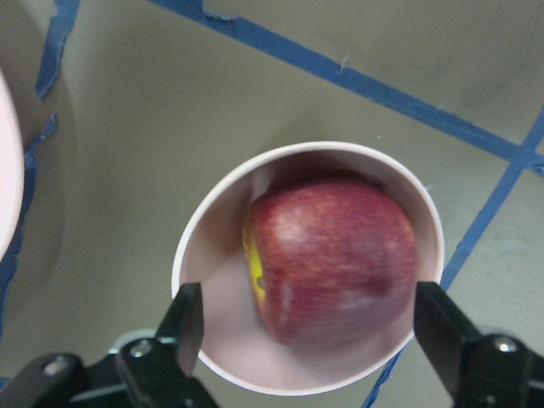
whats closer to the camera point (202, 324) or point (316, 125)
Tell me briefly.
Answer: Going with point (202, 324).
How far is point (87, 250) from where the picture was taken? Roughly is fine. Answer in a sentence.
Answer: It's 0.21m away.
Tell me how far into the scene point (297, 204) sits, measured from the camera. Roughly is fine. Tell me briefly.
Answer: About 0.15m.
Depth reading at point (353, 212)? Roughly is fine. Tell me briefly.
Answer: Around 0.15m.
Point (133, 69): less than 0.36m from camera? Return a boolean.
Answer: True
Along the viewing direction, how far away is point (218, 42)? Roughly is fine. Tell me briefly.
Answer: Around 0.18m.
